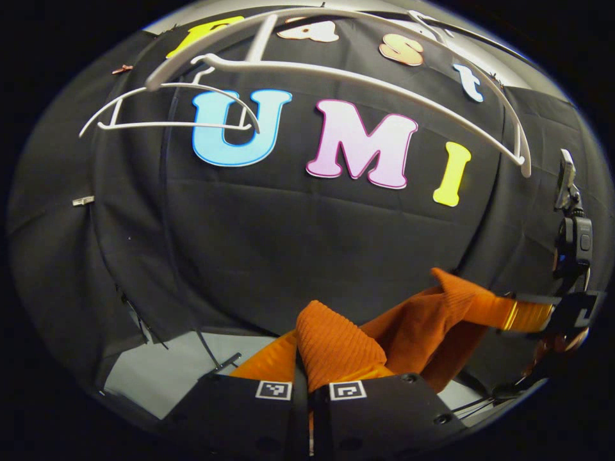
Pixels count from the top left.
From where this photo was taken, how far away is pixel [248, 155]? 56.4 cm
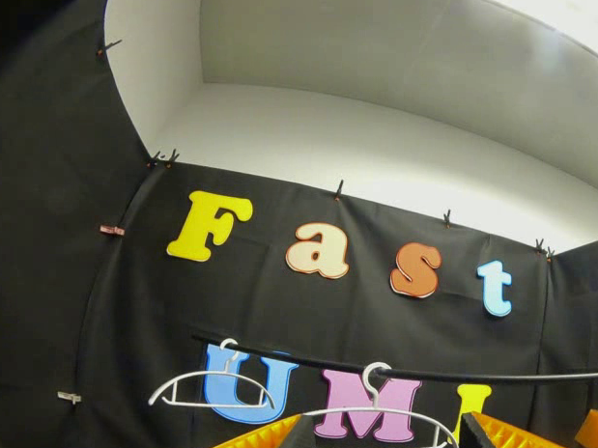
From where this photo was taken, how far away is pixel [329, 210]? 127.2 cm
